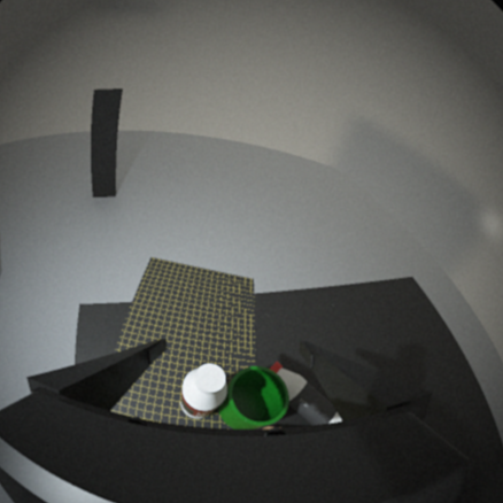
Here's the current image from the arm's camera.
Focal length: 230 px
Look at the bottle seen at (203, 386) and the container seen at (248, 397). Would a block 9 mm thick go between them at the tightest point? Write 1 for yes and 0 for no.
0
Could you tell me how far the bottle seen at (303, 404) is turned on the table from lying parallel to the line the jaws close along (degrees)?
43°
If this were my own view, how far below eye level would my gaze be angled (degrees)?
37°
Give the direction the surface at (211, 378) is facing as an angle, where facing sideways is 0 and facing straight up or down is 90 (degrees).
90°
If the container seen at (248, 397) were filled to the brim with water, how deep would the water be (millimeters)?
72 mm
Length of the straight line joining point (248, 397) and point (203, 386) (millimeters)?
152 mm
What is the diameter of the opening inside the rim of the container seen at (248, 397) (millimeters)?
73 mm
